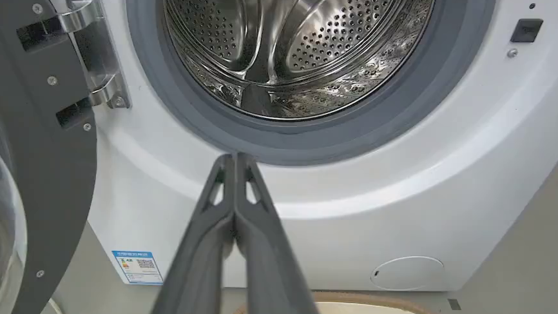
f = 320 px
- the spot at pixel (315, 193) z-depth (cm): 44.2
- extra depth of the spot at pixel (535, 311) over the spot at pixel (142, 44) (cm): 30.2
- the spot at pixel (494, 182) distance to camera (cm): 40.9
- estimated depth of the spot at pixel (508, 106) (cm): 35.6
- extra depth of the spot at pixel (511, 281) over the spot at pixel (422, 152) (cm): 24.0
